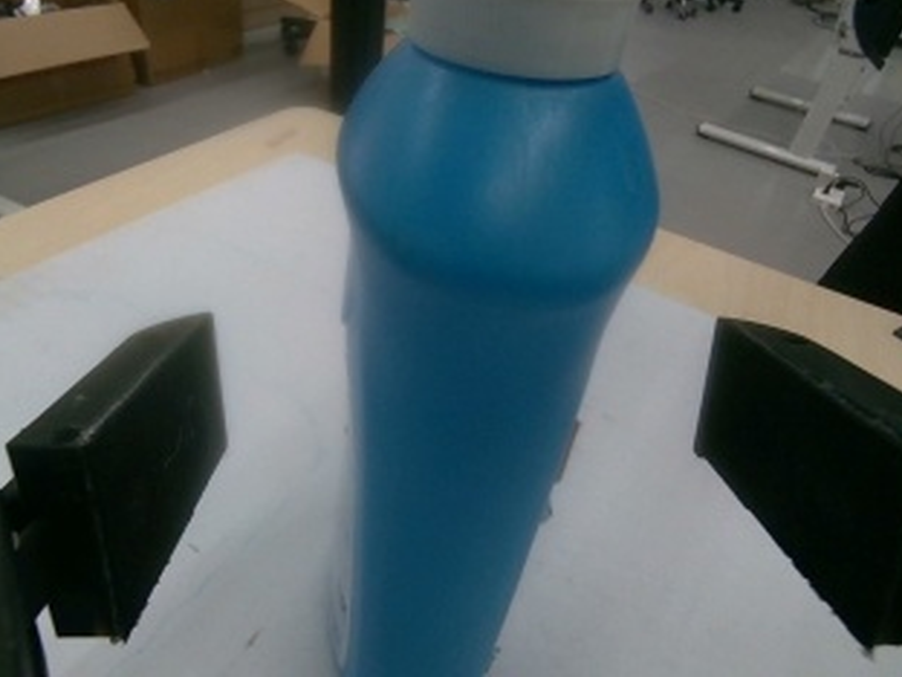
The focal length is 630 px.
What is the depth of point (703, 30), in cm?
399.9
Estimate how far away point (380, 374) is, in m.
0.103
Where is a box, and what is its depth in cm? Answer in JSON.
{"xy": [21, 67], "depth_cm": 185.7}
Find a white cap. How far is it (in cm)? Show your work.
Pixel: (518, 30)
Opposite edges: (409, 30), (625, 30)
Size in the image = 625 - 409 = 216 px
Actual size ~ 3.0 cm
Depth = focal length * actual size / size in the image = 630 * 3.0 / 216 = 8.8 cm
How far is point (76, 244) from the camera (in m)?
0.385
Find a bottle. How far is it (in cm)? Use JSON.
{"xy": [498, 172], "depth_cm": 8.2}
